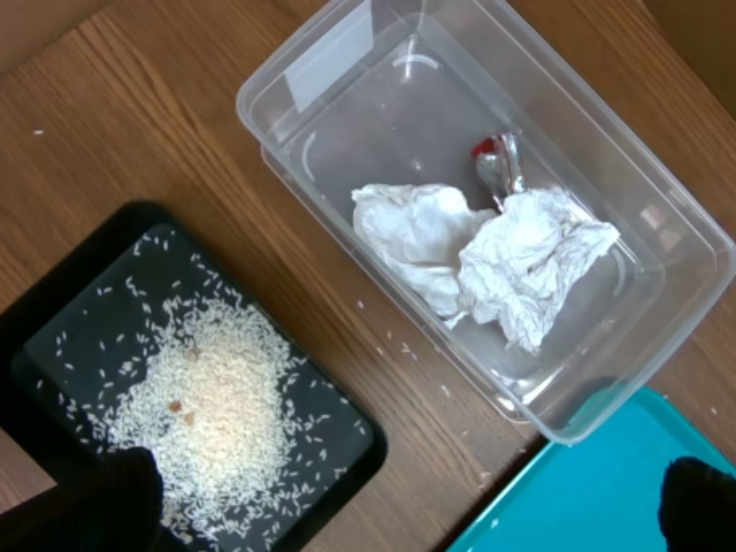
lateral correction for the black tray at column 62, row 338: Left
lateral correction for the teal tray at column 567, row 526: Right
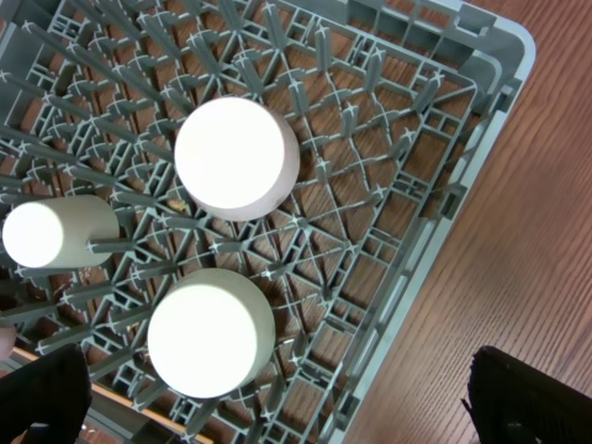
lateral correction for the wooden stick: Left
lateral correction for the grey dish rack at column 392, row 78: Right
